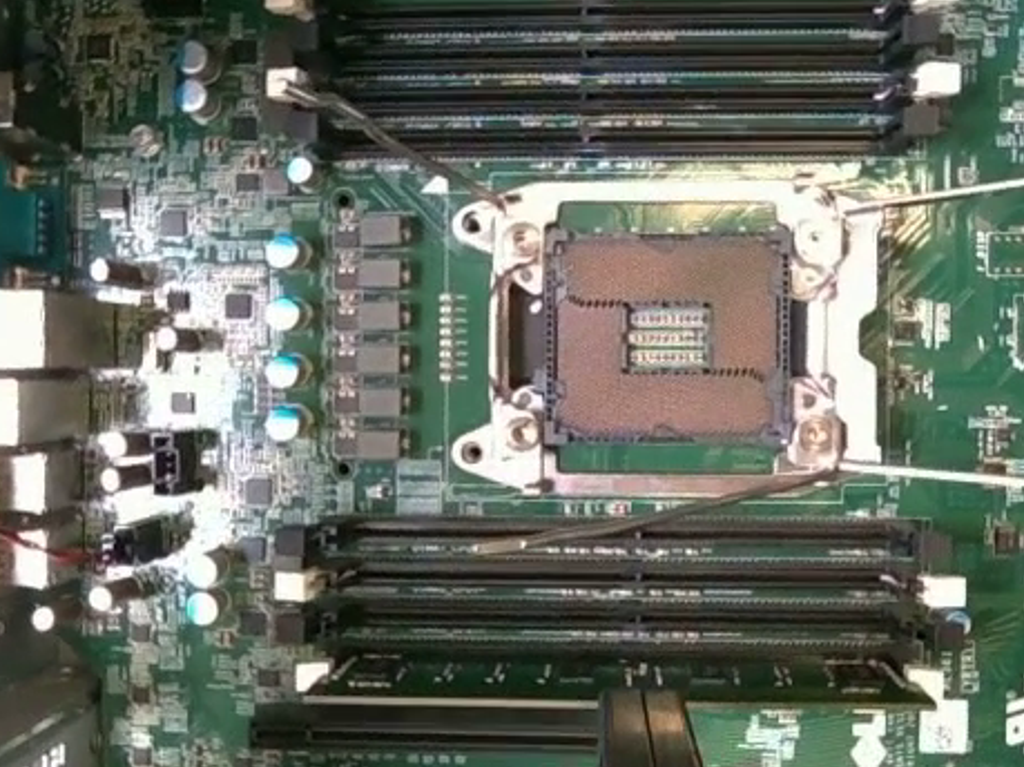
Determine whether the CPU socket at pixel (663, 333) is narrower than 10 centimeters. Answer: Yes
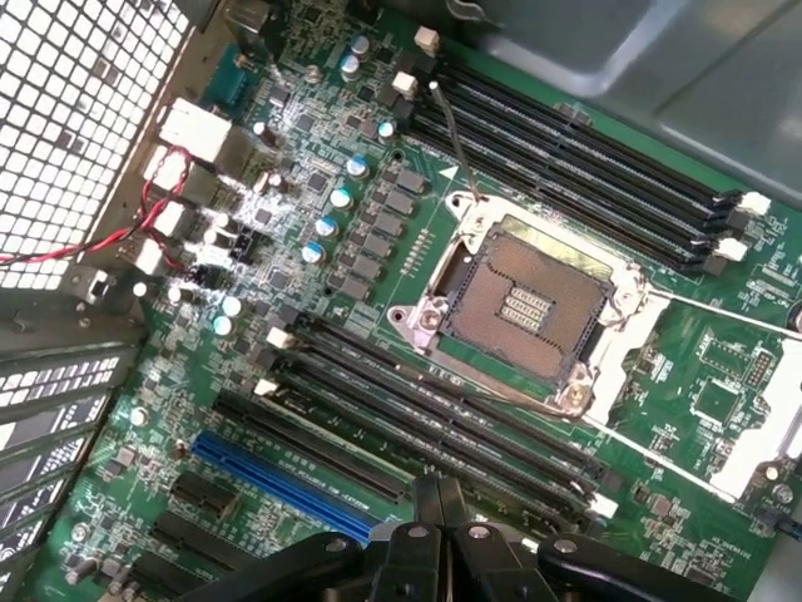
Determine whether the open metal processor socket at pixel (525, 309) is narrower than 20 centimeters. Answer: Yes
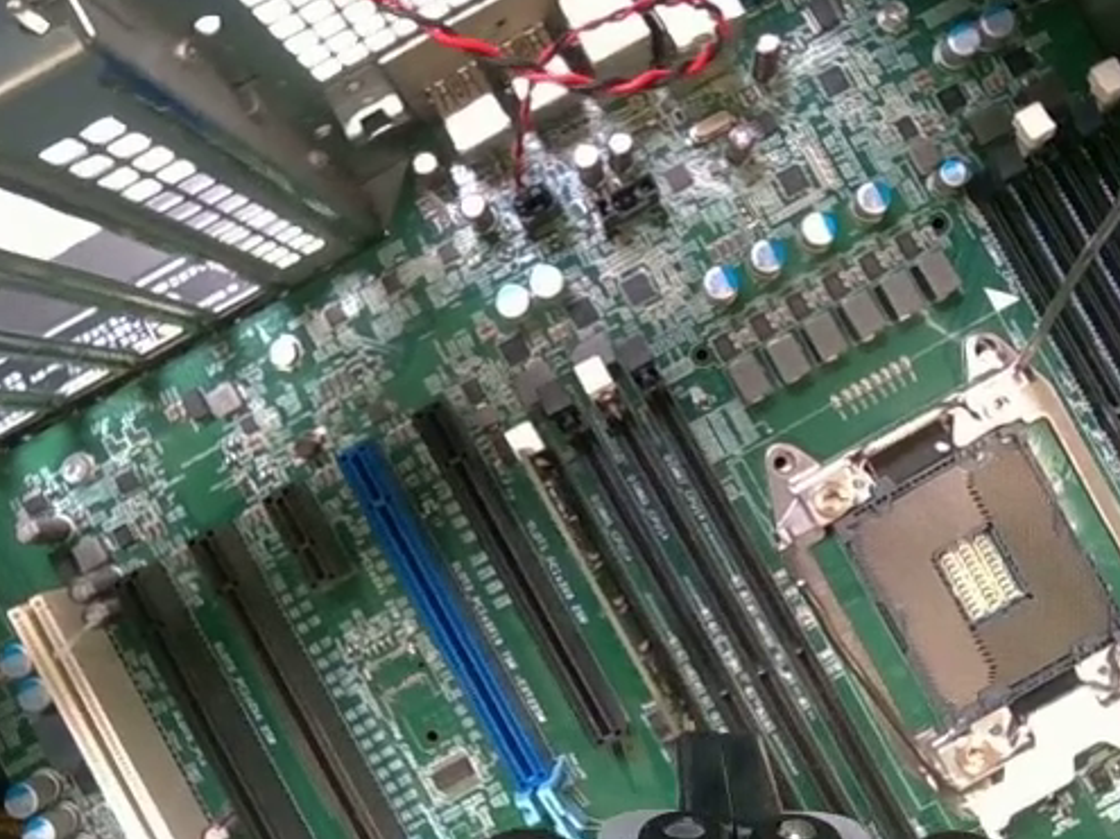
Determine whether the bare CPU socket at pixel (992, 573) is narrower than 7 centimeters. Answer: Yes
